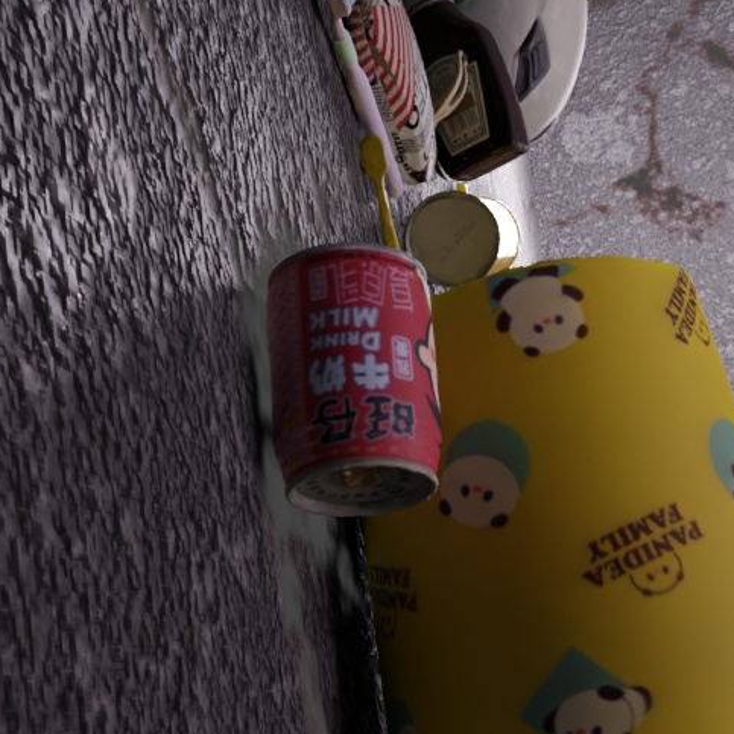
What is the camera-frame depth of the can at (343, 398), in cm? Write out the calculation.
Edge pixels: (345, 244), (362, 516)
Physical size parallel to the image plane ≈ 10.8 cm
Size in the image = √((362 − 345)² + (516 − 244)²) = 273 px
Focal length ≈ 1390 px
Distance from the camera = focal length × physical size / size in the image = 1390 × 10.8 / 273 = 55.0 cm
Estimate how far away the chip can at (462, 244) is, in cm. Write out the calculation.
Edge pixels: (404, 234), (521, 234)
Physical size parallel to the image plane ≈ 9.1 cm
Size in the image = 521 − 404 = 117 px
Distance from the camera = focal length × physical size / size in the image = 1390 × 9.1 / 117 = 108.1 cm
